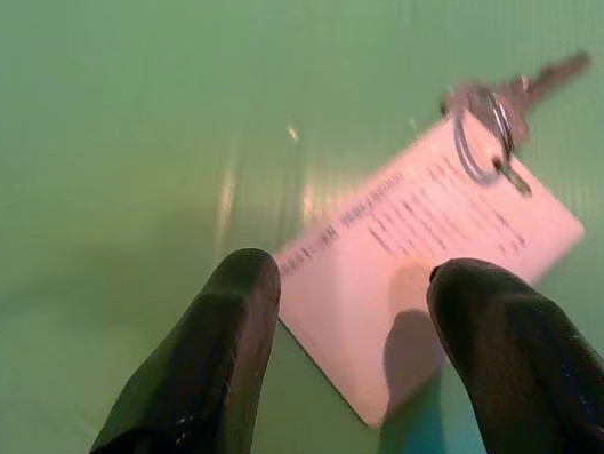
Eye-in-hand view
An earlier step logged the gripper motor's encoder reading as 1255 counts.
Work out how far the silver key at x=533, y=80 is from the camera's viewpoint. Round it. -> Estimated at 5 inches.
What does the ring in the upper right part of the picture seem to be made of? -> It seems to be made of metal.
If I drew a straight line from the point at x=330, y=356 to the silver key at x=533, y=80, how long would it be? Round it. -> They're about 4 inches apart.
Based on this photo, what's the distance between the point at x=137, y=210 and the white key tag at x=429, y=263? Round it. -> Best guess: 3 inches.
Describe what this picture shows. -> Two dark gripper fingers are positioned over a pale, printed tag attached by a ring to a key, on a green surface.
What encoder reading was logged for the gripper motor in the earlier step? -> The logged encoder reading was 1255 counts.
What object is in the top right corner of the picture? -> A key on a ring
